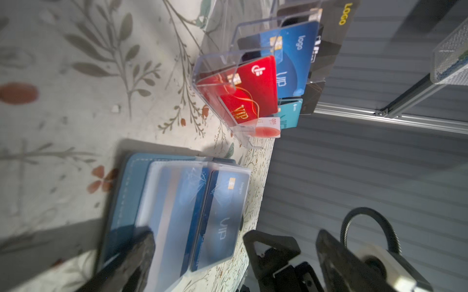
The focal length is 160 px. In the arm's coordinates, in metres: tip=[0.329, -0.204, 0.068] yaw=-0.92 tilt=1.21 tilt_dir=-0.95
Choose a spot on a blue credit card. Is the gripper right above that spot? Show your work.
Blue credit card: pixel (221, 217)
Going straight down, the gripper lands at: (169, 217)
Offset right in the picture ≈ 0.046 m
Offset up in the picture ≈ -0.045 m
Picture right, in the arm's axes = (cos(yaw), sin(yaw)) = (cos(-0.92), sin(-0.92)) = (0.606, -0.796)
Picture up, in the arm's axes = (-sin(yaw), cos(yaw)) = (0.796, 0.606)
Move = offset right × picture right + offset up × picture up = 0.046 × (0.606, -0.796) + (-0.045) × (0.796, 0.606) = (-0.008, -0.064) m
Target = tip + move = (0.329, -0.204) + (-0.008, -0.064) = (0.321, -0.268) m
Distance to move = √((-0.008)² + (-0.064)²) = 0.064 m
Lined up (within 0.02 m)? 0.064 ≥ 0.02, so no
